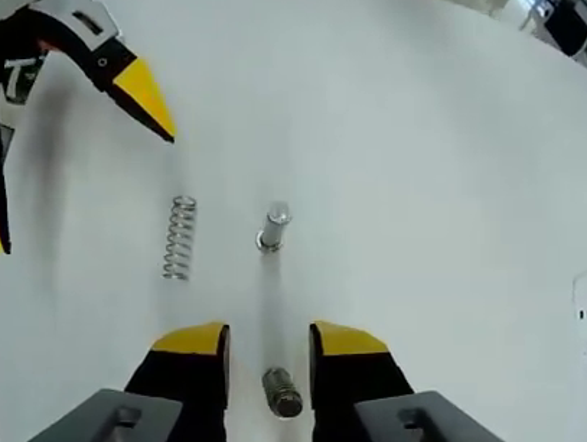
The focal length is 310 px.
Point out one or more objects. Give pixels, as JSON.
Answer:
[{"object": "sprung pin", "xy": [283, 393]}]

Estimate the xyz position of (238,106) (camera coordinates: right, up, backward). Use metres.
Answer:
(-0.042, 0.090, -0.227)

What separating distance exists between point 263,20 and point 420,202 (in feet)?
0.769

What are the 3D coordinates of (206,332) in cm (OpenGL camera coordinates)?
(-2.9, -3.9, -9.8)

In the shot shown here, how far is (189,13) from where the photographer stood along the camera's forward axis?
0.257 metres

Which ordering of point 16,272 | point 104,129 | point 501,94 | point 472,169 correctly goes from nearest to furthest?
point 16,272, point 104,129, point 472,169, point 501,94

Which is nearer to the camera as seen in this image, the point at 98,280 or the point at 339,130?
the point at 98,280

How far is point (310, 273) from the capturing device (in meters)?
0.195

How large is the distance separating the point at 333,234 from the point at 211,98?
0.142 metres

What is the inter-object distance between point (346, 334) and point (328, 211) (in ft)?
0.409

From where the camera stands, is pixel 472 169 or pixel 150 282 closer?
pixel 150 282

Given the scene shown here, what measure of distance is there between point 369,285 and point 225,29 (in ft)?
0.869

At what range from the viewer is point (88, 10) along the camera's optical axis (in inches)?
4.63

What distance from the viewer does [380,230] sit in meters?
0.213

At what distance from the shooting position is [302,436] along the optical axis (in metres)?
0.161

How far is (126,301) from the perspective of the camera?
0.169 metres

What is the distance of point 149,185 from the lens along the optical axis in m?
0.195

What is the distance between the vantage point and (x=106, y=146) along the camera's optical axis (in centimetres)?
19.8
